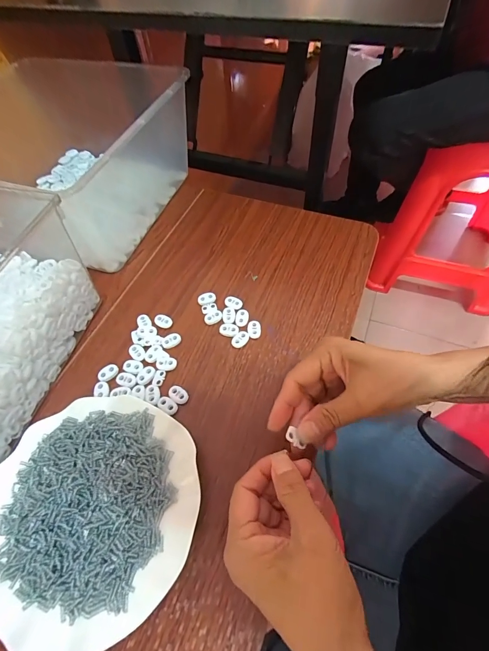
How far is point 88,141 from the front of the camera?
65.2cm

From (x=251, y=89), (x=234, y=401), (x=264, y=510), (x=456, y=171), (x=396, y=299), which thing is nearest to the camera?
(x=264, y=510)

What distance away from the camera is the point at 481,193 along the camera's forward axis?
3.449 ft

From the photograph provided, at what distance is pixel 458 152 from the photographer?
0.69 meters

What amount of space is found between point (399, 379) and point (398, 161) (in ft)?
2.25

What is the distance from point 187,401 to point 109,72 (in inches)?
22.87

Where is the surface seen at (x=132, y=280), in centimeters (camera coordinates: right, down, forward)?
(-15.1, -6.1, 43.3)

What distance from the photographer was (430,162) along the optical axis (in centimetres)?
72.2

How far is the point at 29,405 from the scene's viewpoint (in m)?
0.33

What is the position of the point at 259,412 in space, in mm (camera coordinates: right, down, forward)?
(16, 90, 334)

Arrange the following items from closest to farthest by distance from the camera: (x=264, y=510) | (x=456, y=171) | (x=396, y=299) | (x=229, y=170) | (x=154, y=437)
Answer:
(x=264, y=510), (x=154, y=437), (x=229, y=170), (x=456, y=171), (x=396, y=299)

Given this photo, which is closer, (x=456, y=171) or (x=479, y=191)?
(x=456, y=171)

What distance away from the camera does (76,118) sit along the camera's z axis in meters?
0.61

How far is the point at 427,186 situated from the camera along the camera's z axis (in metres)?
0.77

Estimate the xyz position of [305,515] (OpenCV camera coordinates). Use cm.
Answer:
(3.8, 11.9, 20.0)

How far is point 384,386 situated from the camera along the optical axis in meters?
0.24

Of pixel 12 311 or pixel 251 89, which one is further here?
pixel 251 89

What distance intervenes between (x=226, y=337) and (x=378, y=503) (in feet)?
0.93

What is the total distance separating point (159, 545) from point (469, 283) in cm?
101.7

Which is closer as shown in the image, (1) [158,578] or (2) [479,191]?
(1) [158,578]

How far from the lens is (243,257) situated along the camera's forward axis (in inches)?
17.45

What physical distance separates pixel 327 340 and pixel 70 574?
0.27m

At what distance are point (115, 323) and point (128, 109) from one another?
473mm
